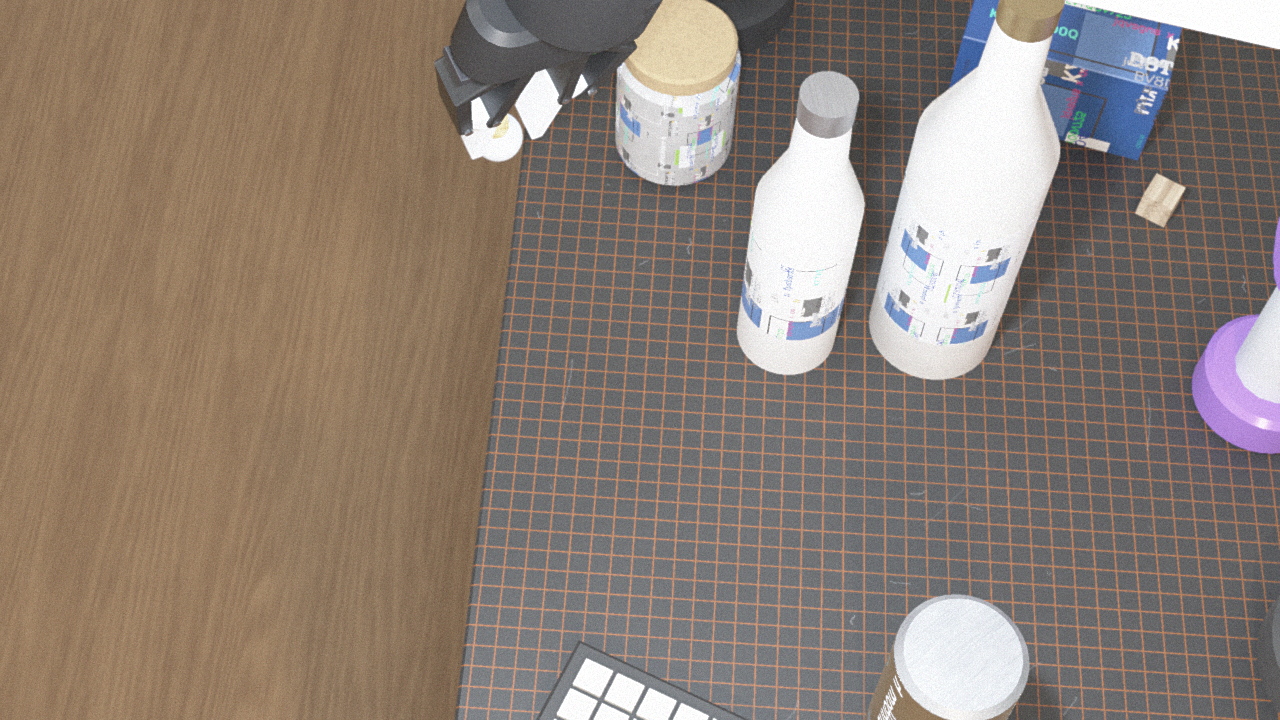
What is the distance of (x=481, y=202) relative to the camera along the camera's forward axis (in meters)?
2.309

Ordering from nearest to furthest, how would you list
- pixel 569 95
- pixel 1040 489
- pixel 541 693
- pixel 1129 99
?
pixel 569 95
pixel 541 693
pixel 1040 489
pixel 1129 99

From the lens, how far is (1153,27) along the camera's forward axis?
3.848ft

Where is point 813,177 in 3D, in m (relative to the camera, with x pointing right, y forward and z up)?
(0.091, 0.973, 0.095)

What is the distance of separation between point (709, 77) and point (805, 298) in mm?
153

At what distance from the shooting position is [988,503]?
108.2cm

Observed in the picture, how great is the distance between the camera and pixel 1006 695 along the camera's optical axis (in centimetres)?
89.4

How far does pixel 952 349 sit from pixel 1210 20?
46.7 cm

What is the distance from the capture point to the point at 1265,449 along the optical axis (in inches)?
43.13

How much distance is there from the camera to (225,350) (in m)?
2.192

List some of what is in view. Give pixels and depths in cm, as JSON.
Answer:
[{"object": "jar", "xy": [679, 94], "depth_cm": 110.9}, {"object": "bottle", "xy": [969, 202], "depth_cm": 96.8}]

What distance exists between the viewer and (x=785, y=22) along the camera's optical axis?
49.35 inches

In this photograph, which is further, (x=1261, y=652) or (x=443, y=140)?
(x=443, y=140)

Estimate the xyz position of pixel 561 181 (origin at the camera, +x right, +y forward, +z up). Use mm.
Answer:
(-50, 1190, 114)

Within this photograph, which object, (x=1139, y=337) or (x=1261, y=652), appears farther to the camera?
(x=1139, y=337)

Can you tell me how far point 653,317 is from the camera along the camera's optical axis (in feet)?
3.740

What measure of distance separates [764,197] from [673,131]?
0.146 metres

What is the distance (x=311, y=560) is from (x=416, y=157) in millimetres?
560
